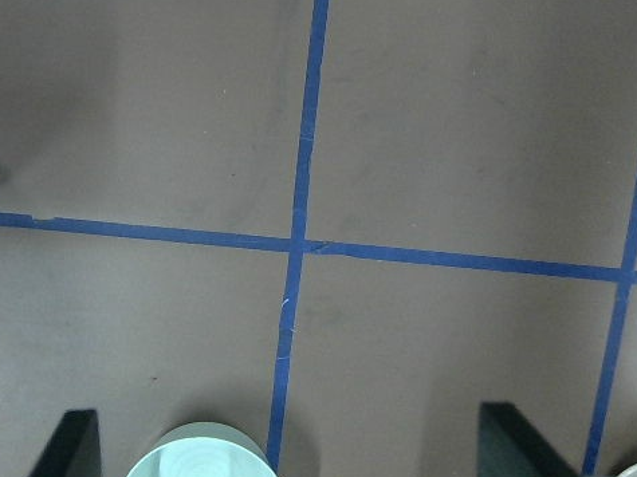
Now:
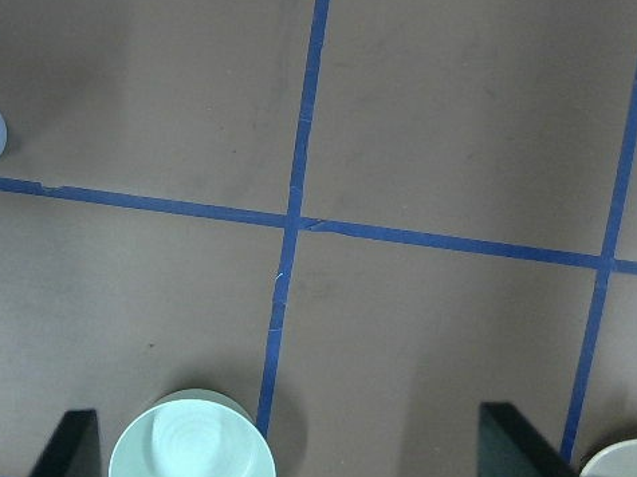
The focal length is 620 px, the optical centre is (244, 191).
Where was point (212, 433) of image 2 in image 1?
[221, 466]
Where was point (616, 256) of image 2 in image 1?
[636, 268]
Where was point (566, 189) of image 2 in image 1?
[583, 200]
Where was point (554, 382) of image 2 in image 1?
[575, 400]
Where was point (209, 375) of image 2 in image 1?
[217, 407]
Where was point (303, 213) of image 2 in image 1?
[308, 236]
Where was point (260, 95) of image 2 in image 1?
[258, 115]
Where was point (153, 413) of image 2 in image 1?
[160, 450]
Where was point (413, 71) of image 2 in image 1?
[419, 83]
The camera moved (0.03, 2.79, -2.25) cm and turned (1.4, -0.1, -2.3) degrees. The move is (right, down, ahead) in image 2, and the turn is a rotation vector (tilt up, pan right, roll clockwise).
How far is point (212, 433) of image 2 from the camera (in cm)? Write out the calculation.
In image 1: (221, 466)
Lens distortion: small
Without the rotation = (221, 466) rotated by (-1.4, 0.1, 2.3) degrees = (210, 483)
Disparity in y = 483 - 433 = 50 px
Pixels from centre = 483 - 191 = 292 px
Depth = (focal length * move down - pixels from centre * move ahead) / disparity = (620 * 2.79 - 292 * (-2.25)) / 50 = (1729.8 - (-657)) / 50 = 2386.8 / 50 = 47.7 cm
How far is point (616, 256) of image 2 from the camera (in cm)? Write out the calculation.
In image 1: (636, 268)
Lens distortion: small
Without the rotation = (636, 268) rotated by (-1.4, 0.1, 2.3) degrees = (635, 299)
Disparity in y = 299 - 256 = 43 px
Pixels from centre = 299 - 191 = 108 px
Depth = (focal length * move down - pixels from centre * move ahead) / disparity = (620 * 2.79 - 108 * (-2.25)) / 43 = (1729.8 - (-243)) / 43 = 1972.8 / 43 = 45.9 cm
